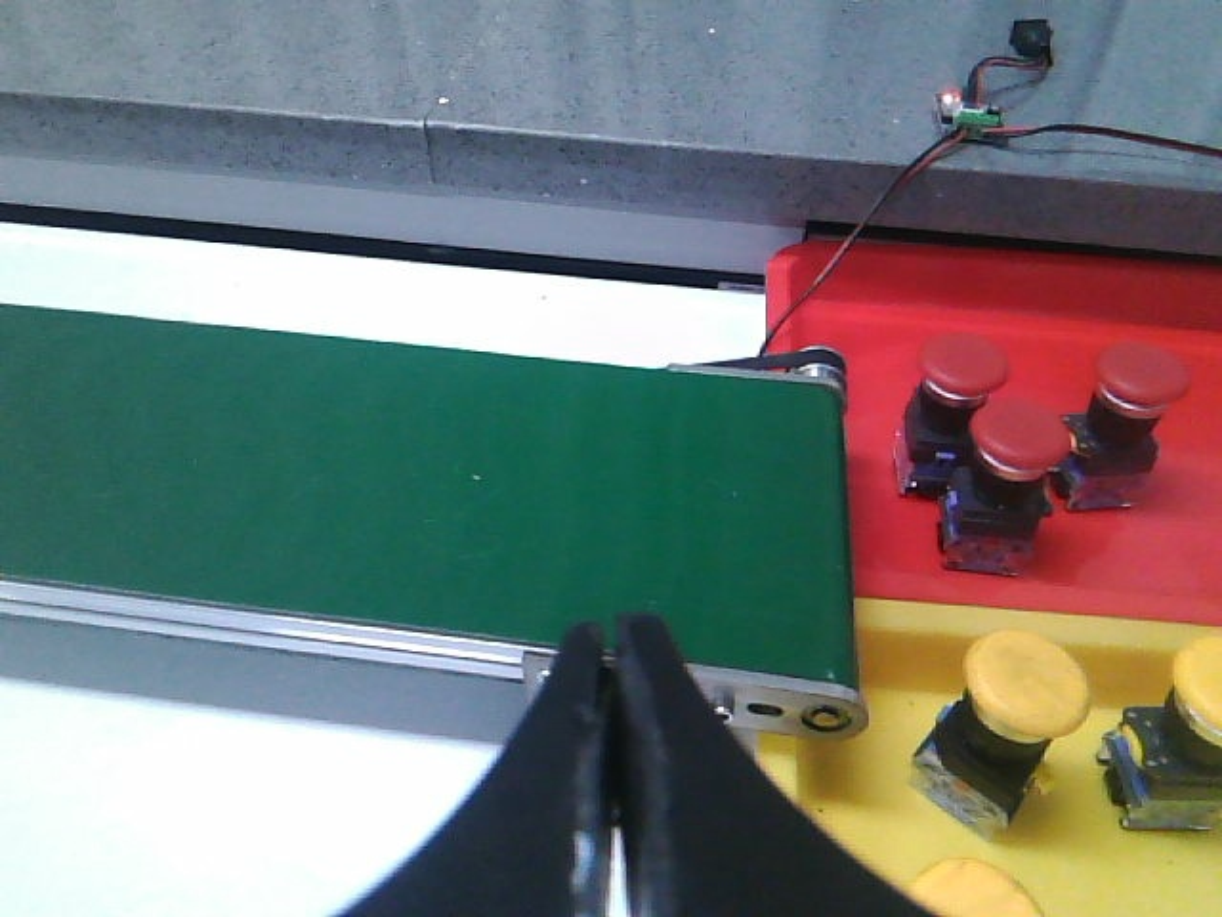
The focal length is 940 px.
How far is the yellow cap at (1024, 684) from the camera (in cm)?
29.7
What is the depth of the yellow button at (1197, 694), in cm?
29.2
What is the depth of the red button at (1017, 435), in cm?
37.4
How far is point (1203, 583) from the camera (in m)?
0.418
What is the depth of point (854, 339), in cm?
54.0
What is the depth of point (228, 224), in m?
0.614
